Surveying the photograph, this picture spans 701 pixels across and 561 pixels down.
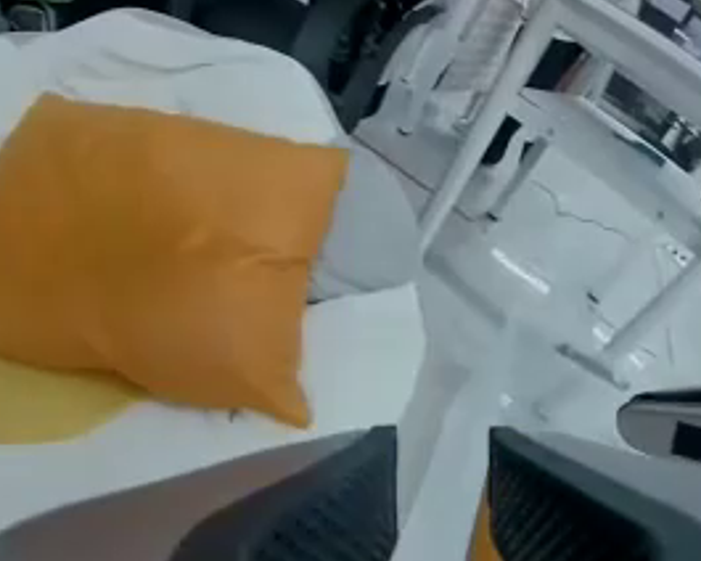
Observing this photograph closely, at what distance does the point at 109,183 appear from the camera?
45.7 centimetres

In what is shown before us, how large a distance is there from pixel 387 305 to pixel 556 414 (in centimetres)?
54.3

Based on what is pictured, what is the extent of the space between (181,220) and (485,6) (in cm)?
157.1

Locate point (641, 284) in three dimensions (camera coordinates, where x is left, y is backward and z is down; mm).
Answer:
(-1365, -1581, 50)

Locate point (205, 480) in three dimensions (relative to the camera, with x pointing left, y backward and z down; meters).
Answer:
(0.033, -0.086, 0.044)

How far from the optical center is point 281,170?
517 mm

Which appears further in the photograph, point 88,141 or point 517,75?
point 517,75

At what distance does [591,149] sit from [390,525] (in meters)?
0.706

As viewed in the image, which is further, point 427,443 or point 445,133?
point 445,133

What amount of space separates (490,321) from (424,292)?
209 mm

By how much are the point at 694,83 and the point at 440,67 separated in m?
1.329

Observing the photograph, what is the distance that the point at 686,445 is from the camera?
0.505 feet

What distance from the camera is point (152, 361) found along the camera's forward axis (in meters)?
0.405

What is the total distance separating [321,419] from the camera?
0.469 m

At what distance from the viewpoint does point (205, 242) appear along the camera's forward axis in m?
0.440

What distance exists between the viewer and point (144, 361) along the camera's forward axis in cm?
40.5

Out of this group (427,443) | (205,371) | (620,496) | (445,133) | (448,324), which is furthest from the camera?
(445,133)

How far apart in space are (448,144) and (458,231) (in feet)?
2.438

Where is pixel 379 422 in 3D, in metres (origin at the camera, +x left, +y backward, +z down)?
(-0.032, -0.494, 0.177)

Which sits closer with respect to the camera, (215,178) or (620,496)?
(620,496)

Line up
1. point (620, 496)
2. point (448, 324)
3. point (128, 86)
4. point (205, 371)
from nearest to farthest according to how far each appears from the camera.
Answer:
1. point (620, 496)
2. point (205, 371)
3. point (128, 86)
4. point (448, 324)

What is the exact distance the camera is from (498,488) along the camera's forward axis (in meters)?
0.103

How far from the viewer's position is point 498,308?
1.114m
